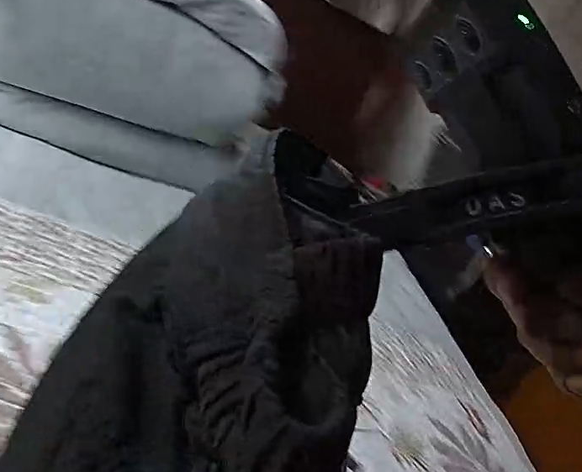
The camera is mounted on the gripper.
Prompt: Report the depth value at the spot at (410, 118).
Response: 233.2 centimetres

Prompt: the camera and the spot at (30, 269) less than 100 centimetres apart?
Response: Yes

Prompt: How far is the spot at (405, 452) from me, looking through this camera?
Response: 62.1 centimetres

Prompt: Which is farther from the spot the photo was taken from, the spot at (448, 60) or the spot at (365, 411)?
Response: The spot at (365, 411)

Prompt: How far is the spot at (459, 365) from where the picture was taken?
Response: 100.4 centimetres

